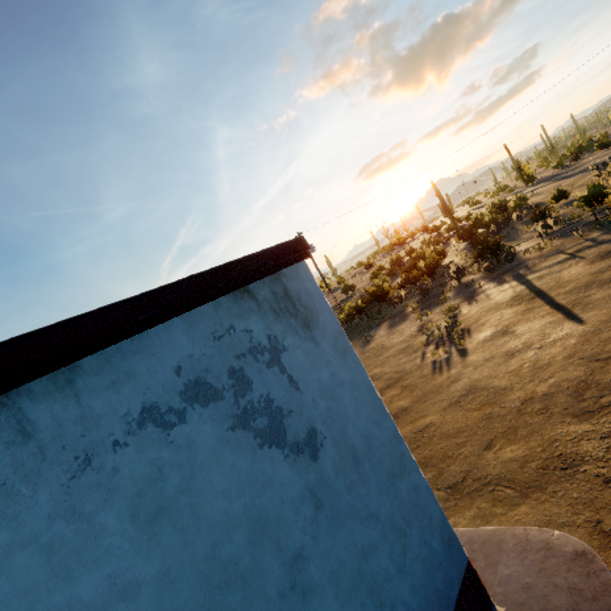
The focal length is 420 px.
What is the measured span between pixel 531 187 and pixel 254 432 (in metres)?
79.4

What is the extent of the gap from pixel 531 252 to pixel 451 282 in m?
5.86

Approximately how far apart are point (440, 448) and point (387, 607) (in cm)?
576

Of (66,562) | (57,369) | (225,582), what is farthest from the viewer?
(225,582)

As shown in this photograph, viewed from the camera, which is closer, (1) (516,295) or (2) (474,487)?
(2) (474,487)

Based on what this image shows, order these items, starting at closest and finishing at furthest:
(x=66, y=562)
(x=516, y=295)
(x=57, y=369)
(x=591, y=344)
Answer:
(x=66, y=562) → (x=57, y=369) → (x=591, y=344) → (x=516, y=295)

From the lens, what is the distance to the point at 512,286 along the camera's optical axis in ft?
61.0

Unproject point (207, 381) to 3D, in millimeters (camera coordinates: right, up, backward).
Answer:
(-772, -603, -3474)

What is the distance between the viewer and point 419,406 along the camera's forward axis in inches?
477

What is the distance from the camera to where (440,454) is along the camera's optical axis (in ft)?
29.4

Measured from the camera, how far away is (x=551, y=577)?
5.04 m

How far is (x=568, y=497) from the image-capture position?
6.01 m

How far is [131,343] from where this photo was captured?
317 centimetres

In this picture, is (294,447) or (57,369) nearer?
(57,369)

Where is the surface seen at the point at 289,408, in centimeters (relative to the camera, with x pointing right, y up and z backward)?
(-14, -95, -394)

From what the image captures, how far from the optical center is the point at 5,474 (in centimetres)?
246

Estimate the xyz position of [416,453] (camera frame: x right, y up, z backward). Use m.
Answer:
(2.56, -3.37, -9.58)

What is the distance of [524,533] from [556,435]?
2257 mm

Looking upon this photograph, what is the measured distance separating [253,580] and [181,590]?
562 millimetres

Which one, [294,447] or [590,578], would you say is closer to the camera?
[294,447]

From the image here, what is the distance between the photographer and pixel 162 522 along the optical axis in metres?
2.90

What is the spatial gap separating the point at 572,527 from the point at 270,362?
16.0 ft

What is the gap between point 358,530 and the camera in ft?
13.1
